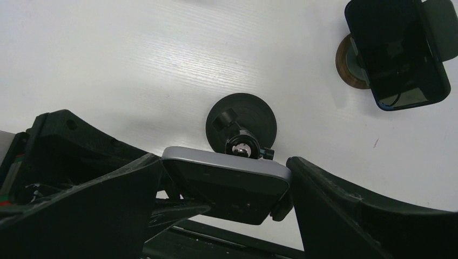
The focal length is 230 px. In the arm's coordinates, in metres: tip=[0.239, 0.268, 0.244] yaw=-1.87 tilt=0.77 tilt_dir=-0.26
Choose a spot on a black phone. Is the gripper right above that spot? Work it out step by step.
Black phone: pixel (390, 29)
Where the gripper would land: (223, 156)
Offset right in the image ~ 0.186 m
Offset up in the image ~ 0.122 m
Image right, in the arm's axes = (cos(yaw), sin(yaw)) = (cos(-1.87), sin(-1.87)) = (-0.295, -0.956)
Image up, in the arm's axes = (-sin(yaw), cos(yaw)) = (0.956, -0.295)
Move = offset right * image right + offset up * image up = 0.186 * (-0.295, -0.956) + 0.122 * (0.956, -0.295) = (0.062, -0.214) m
Goal = tip + move = (0.239, 0.268) + (0.062, -0.214) = (0.301, 0.054) m
Length of the move = sqrt(0.062**2 + (-0.214)**2) = 0.223 m
Lined up (within 0.02 m)? 0.223 >= 0.02, so no
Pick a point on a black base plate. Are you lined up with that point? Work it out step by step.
Black base plate: pixel (256, 120)
Where the gripper would land: (223, 156)
Offset right in the image ~ 0.041 m
Offset up in the image ~ 0.010 m
Image right, in the arm's axes = (cos(yaw), sin(yaw)) = (cos(-1.87), sin(-1.87)) = (-0.295, -0.956)
Image up, in the arm's axes = (-sin(yaw), cos(yaw)) = (0.956, -0.295)
Move = offset right * image right + offset up * image up = 0.041 * (-0.295, -0.956) + 0.010 * (0.956, -0.295) = (-0.003, -0.042) m
Goal = tip + move = (0.239, 0.268) + (-0.003, -0.042) = (0.236, 0.226) m
Length of the move = sqrt((-0.003)**2 + (-0.042)**2) = 0.042 m
Lined up (within 0.02 m)? 0.042 >= 0.02, so no
